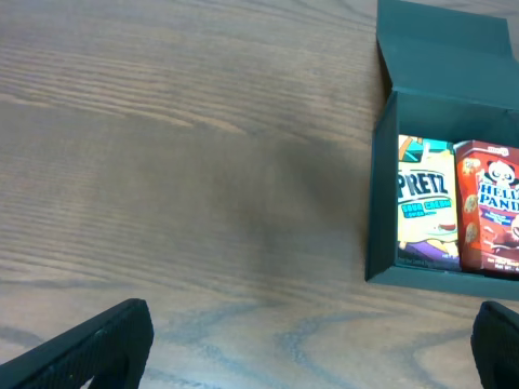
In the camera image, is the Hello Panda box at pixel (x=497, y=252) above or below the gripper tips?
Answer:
above
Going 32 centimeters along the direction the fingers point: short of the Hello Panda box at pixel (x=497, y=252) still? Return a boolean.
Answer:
false
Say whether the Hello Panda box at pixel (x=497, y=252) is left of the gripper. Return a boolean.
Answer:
false
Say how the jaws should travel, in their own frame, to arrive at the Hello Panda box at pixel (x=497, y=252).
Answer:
right: 17.6 centimeters / down: 11.9 centimeters / forward: 20.0 centimeters
